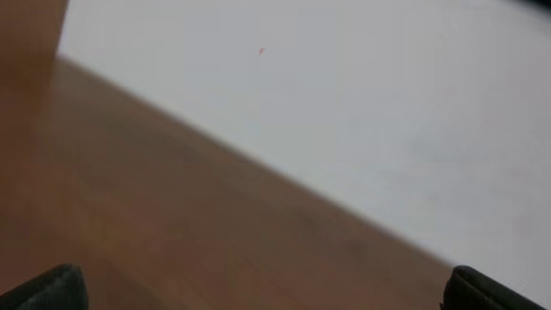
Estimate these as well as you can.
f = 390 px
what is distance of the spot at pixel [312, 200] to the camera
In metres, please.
approx. 0.624 metres
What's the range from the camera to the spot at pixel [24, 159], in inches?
approx. 16.1 inches
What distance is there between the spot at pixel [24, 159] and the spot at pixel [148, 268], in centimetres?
approx. 19.3 centimetres
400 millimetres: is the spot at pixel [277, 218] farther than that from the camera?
yep
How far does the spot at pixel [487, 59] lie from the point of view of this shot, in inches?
approx. 21.2 inches
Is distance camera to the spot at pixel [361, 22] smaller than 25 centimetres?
nope
